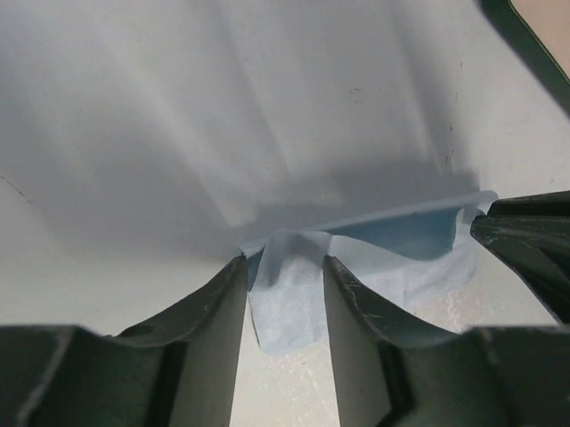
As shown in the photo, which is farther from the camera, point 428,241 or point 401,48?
point 428,241

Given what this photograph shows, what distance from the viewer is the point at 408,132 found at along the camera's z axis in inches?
6.44

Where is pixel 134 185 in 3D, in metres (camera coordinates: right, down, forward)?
(-0.057, -0.011, 0.128)

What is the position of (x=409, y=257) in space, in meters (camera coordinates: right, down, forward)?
(0.063, 0.022, 0.181)

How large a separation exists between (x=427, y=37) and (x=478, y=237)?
3.77 inches

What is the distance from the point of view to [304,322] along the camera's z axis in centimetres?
17.3

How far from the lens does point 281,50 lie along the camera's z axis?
0.434ft

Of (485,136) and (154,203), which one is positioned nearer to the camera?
(154,203)

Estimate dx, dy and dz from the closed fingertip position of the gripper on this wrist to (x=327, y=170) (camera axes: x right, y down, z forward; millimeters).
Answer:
(19, -38, 5)

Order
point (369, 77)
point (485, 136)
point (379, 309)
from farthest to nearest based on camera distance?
1. point (485, 136)
2. point (369, 77)
3. point (379, 309)

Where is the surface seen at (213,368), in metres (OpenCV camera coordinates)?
(-0.017, 0.036, 0.081)

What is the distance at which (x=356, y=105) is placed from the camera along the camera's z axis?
15.0cm

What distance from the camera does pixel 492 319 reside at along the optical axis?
0.767 ft

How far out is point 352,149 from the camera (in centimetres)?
15.6

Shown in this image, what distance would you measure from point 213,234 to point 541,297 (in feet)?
0.47

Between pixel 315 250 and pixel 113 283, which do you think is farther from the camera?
pixel 315 250

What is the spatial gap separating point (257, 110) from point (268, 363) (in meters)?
0.12

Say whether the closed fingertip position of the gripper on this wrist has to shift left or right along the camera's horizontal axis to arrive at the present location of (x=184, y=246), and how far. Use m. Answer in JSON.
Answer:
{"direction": "left", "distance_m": 0.040}

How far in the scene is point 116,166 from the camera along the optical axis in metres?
0.12

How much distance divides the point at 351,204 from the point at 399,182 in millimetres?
28

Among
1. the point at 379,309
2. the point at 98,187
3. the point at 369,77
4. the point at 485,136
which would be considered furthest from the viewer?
the point at 485,136

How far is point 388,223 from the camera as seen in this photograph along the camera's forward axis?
0.17m

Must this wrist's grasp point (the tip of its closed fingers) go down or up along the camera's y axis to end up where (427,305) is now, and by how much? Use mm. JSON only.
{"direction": "down", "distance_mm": 35}

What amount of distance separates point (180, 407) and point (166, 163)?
9.0 centimetres

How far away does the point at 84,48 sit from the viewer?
0.11m

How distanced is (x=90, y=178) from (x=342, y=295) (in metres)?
0.10

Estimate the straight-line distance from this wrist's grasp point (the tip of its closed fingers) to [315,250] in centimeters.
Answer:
1.7
